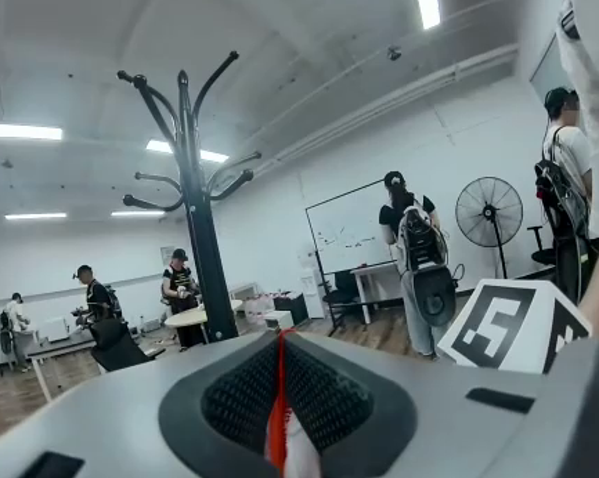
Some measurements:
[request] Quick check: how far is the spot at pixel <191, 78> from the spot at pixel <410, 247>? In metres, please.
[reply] 3.186 m
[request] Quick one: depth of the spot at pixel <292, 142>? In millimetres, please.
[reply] 3669 mm
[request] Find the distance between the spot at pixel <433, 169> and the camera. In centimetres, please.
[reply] 263.1 cm
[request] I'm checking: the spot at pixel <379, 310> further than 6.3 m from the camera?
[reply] No
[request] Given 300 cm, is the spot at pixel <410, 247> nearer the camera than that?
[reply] Yes
